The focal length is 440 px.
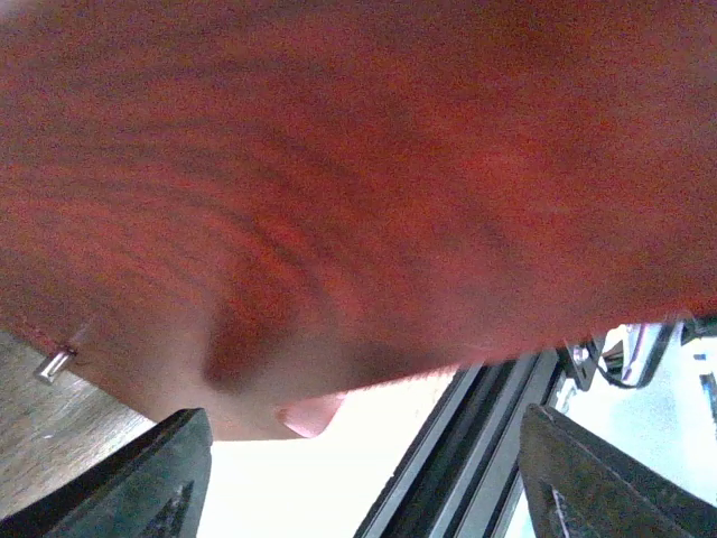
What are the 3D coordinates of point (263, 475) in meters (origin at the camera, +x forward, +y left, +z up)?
(0.159, 0.036, -0.074)

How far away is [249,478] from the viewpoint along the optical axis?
155mm

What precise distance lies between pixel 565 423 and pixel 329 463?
0.123 meters

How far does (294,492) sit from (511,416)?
0.551 feet

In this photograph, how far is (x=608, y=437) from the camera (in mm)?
389

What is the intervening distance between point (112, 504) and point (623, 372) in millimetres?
470

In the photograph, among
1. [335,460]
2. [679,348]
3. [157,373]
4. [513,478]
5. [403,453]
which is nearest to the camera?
[157,373]

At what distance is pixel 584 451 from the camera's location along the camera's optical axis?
0.069 m

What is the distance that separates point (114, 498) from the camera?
60mm

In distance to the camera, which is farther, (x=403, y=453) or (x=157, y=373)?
(x=403, y=453)

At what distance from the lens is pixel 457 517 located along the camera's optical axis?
226mm

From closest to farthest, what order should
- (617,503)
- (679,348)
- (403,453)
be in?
(617,503)
(403,453)
(679,348)

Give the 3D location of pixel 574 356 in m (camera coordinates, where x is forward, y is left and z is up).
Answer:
(0.342, -0.166, -0.066)

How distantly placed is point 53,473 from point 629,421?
48.0 centimetres

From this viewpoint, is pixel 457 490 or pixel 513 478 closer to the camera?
pixel 457 490

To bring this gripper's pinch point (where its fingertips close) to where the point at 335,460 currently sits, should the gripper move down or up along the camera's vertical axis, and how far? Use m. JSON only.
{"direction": "down", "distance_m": 0.043}

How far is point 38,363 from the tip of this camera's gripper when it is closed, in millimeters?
92

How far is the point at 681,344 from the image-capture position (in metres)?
0.639

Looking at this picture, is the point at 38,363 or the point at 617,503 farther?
the point at 38,363

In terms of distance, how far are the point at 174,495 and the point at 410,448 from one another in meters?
0.158

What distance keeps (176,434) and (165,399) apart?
0.133 ft

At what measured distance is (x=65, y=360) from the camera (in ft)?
0.386

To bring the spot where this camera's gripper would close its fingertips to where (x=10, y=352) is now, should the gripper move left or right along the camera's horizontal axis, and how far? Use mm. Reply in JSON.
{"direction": "left", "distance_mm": 93}

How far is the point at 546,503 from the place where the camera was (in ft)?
0.269

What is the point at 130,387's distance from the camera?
4.60 inches

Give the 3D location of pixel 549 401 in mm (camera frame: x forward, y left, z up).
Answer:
(318, -136, -94)

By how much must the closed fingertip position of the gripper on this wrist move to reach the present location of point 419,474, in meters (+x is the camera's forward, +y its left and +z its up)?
(0.126, -0.028, -0.067)
